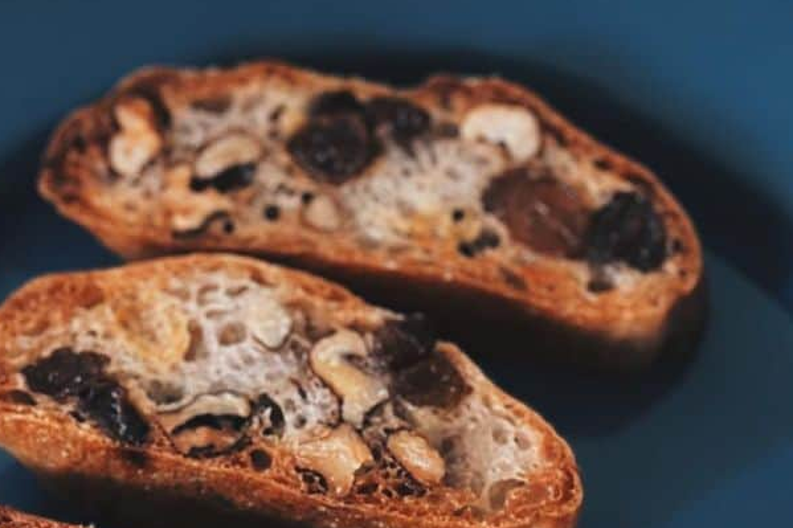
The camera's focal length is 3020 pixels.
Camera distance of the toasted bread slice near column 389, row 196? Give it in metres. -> 0.401 m.
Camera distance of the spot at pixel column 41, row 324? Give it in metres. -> 0.388 m.
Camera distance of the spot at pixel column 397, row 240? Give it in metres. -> 0.397 m.
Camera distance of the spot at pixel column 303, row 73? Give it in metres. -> 0.406 m.
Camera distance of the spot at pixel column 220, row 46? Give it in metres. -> 0.410 m.
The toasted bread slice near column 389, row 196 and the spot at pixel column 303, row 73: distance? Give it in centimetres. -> 2.0 cm.
